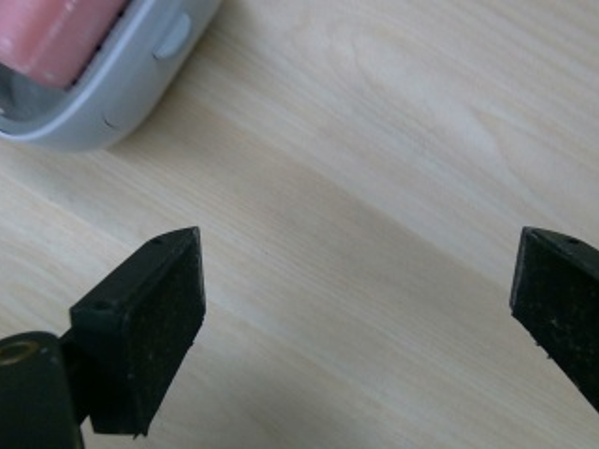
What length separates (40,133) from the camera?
149 millimetres

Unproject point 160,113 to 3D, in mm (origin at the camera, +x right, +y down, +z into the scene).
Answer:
(-68, -55, 203)

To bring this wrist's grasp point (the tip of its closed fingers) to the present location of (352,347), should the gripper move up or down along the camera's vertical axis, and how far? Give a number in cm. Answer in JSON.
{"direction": "down", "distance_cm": 5.4}

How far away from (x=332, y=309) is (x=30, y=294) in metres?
0.147

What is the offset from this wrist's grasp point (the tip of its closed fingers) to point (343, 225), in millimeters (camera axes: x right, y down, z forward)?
(6, -6, 88)

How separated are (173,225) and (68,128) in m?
0.067

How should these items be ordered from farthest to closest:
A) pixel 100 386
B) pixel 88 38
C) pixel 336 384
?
pixel 336 384 → pixel 88 38 → pixel 100 386

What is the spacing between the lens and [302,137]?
20.1 centimetres

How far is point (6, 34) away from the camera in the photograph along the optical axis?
14.7cm

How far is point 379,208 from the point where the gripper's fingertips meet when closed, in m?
0.092

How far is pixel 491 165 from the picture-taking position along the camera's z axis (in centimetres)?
19.8

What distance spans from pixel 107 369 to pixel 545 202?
20.4 centimetres

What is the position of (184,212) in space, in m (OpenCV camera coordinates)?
(-0.056, -0.006, 0.202)

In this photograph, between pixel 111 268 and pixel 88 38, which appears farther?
pixel 111 268

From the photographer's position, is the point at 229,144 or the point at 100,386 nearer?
the point at 100,386

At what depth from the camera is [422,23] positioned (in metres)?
0.200

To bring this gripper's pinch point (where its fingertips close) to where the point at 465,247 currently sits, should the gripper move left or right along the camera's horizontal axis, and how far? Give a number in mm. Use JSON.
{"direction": "right", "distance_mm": 67}

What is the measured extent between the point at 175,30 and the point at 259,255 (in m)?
0.103

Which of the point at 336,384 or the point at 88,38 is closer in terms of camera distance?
the point at 88,38

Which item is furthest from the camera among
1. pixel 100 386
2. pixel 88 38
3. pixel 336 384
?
pixel 336 384

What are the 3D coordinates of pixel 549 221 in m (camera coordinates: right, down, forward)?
(0.126, -0.001, 0.196)

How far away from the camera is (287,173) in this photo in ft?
0.659

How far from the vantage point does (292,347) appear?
20.0 cm

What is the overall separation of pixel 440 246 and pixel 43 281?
195 mm

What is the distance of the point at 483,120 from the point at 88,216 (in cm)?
20.1

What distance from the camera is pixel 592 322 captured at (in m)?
0.072

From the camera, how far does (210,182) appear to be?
0.202 metres
